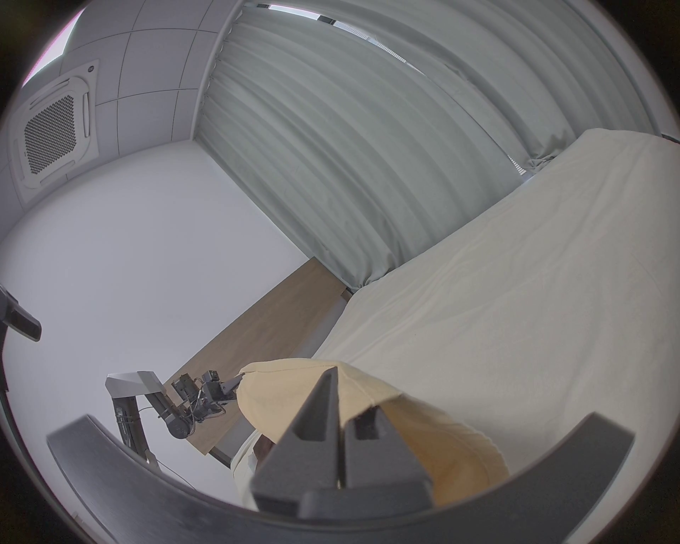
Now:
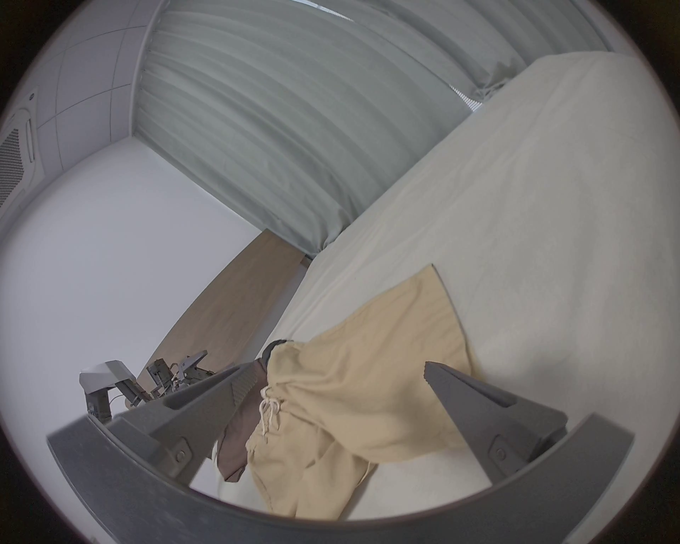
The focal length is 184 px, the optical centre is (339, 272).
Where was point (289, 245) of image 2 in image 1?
[332, 276]
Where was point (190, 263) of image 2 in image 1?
[239, 278]
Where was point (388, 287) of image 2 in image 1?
[450, 351]
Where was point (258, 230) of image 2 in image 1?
[306, 256]
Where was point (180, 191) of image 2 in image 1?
[236, 205]
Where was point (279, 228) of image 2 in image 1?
[326, 259]
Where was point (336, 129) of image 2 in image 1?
[399, 180]
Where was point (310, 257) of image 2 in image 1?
[351, 291]
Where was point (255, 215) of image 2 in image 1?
[305, 242]
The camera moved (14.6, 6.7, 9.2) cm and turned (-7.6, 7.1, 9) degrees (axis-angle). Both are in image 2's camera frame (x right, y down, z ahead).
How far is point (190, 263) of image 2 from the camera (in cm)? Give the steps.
In image 1: (239, 278)
Lens distortion: too large to triangulate
Estimated depth ≈ 100.8 cm
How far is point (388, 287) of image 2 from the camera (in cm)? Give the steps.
In image 1: (450, 351)
Lens distortion: too large to triangulate
Estimated depth ≈ 33.0 cm
